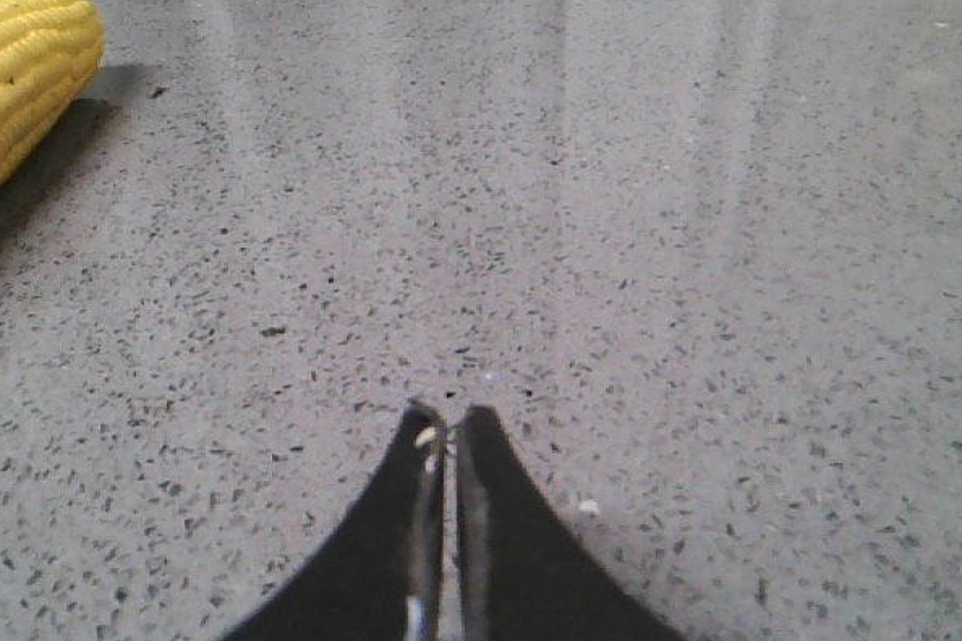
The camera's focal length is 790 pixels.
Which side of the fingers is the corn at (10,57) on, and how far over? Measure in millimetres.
left: 137
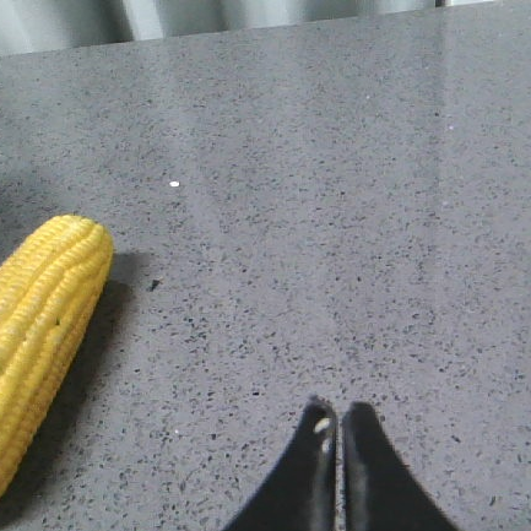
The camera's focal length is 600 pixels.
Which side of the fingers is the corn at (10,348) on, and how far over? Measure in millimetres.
left: 131
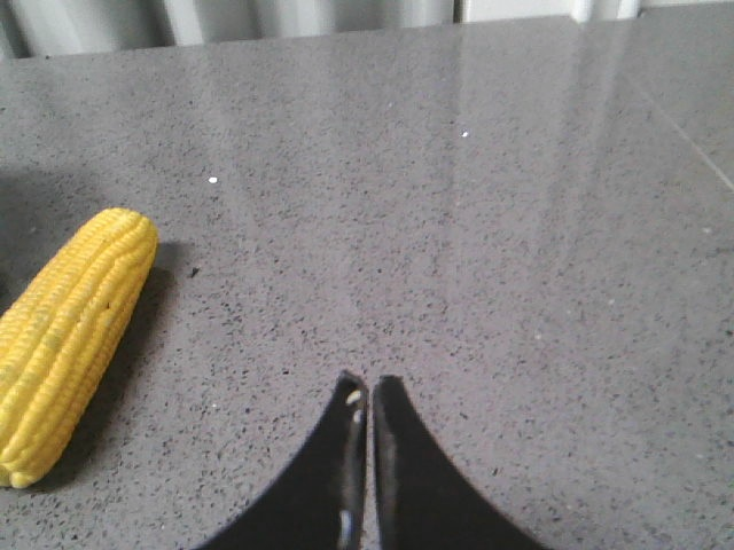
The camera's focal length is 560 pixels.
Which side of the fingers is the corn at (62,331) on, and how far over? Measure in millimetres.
left: 136
